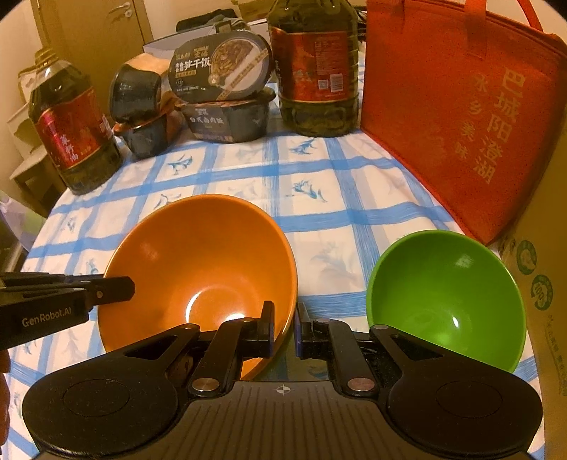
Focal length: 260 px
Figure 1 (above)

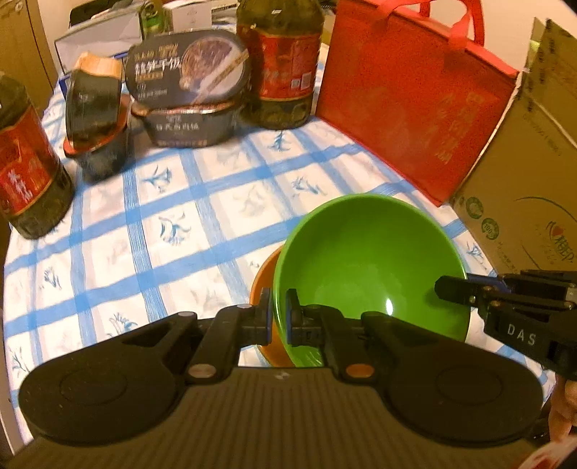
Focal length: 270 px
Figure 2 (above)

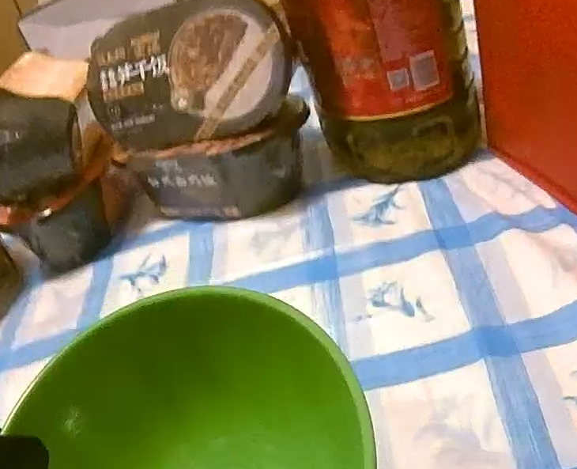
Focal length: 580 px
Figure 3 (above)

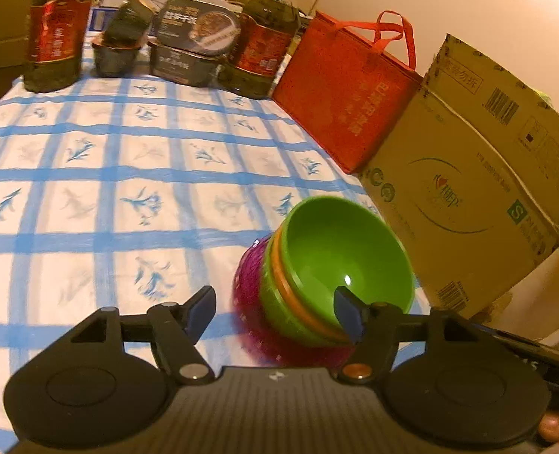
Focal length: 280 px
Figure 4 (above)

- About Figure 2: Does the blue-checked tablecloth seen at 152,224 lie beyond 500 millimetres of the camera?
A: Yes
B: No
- B
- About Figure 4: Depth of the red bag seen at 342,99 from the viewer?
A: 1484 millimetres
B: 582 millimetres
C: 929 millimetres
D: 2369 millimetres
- B
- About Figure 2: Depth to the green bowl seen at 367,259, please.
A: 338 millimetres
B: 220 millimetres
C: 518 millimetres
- B
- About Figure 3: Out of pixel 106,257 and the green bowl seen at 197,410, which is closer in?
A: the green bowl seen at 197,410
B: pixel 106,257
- A
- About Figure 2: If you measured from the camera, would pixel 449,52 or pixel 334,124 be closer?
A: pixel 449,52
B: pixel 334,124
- A
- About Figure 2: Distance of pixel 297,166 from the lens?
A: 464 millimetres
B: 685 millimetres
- A
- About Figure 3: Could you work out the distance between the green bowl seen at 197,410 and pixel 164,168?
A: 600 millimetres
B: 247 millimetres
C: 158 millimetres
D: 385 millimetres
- D
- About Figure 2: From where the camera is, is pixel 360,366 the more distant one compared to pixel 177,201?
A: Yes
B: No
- B
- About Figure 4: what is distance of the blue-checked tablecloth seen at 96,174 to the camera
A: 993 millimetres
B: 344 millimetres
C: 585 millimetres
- B
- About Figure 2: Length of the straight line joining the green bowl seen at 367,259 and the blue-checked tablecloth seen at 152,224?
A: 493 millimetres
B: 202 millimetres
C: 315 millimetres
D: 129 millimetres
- C
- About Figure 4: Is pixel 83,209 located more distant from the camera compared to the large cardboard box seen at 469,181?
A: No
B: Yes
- A
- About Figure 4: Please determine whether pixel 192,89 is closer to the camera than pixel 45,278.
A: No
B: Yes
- A
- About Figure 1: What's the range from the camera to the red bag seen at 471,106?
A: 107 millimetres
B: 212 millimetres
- B
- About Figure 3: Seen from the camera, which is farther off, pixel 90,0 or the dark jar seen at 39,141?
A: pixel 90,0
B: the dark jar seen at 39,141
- A
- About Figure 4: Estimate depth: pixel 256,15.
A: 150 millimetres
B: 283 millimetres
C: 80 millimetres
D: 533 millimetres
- D
